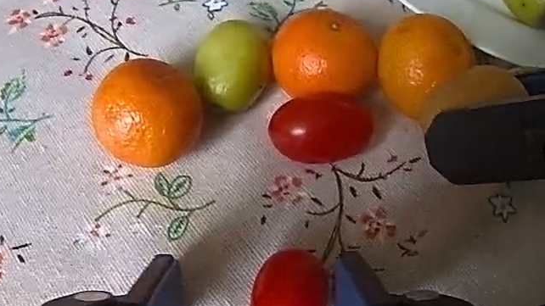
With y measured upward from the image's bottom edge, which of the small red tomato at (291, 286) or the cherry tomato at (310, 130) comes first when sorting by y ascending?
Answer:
The small red tomato.
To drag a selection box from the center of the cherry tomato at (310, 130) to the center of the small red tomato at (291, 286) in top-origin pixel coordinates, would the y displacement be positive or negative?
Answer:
Positive.
